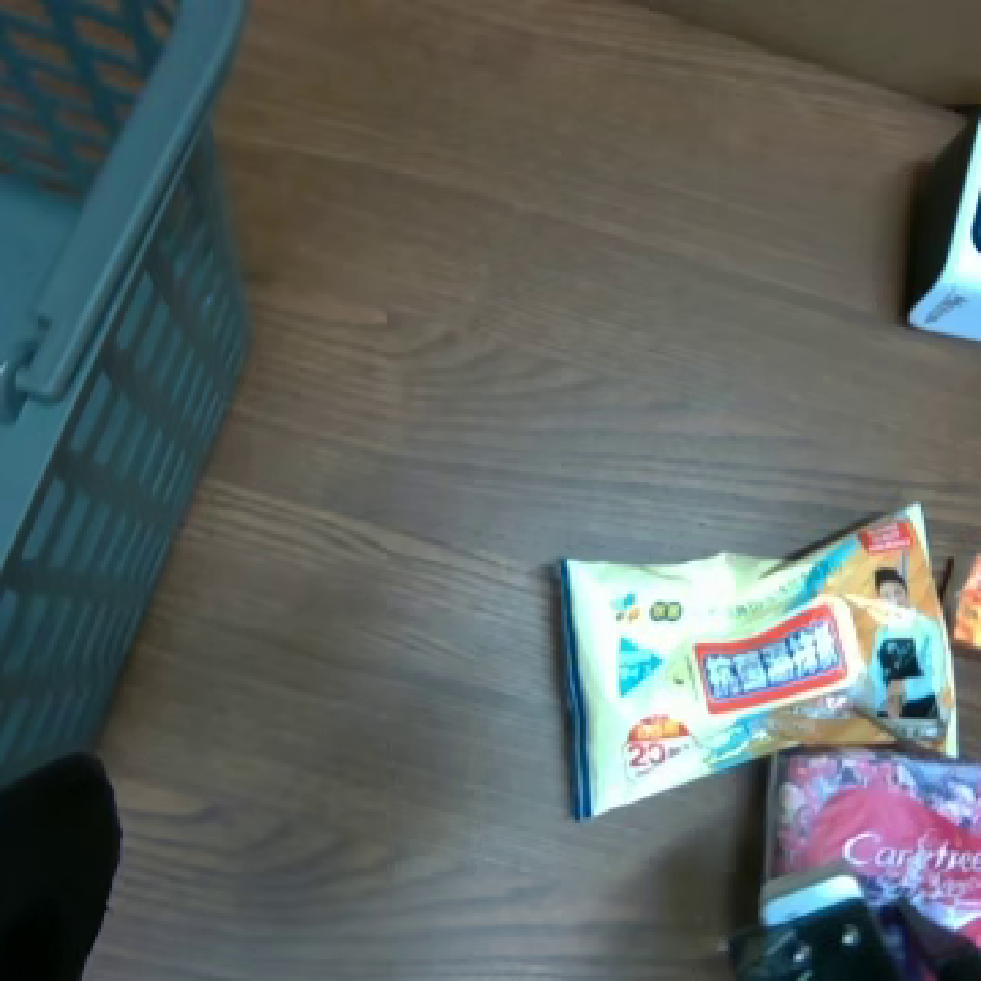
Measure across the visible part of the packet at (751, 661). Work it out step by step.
True span ≈ 20.2 cm
Edge pixels: (570, 690), (944, 631)
Span in the image = √((944 - 570)² + (690 - 631)²) = 379 px
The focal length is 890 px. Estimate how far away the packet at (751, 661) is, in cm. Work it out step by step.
Distance from the camera = focal length · true span / span in the image = 890 · 20.2 / 379 = 47.4 cm
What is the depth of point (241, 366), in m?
0.469
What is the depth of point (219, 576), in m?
0.478
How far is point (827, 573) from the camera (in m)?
0.486
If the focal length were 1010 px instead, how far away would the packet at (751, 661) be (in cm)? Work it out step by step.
Distance from the camera = focal length · true span / span in the image = 1010 · 20.2 / 379 = 53.8 cm
